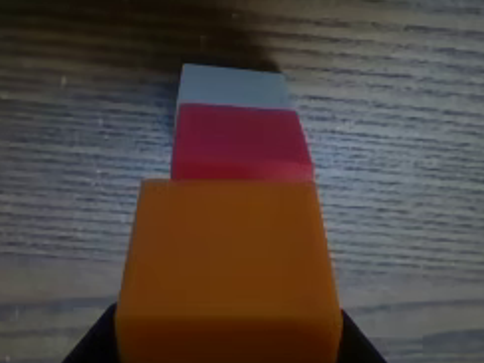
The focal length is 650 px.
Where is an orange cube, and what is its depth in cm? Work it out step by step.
Position in the image: (229, 316)
Endpoints: (116, 316), (340, 316)
Span in the image = 340 - 116 = 224 px
Actual span ≈ 2.6 cm
Depth = focal length × actual span / span in the image = 650 × 2.6 / 224 = 7.5 cm
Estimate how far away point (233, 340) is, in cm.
7.6
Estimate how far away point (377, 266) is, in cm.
18.3
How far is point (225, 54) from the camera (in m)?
0.160
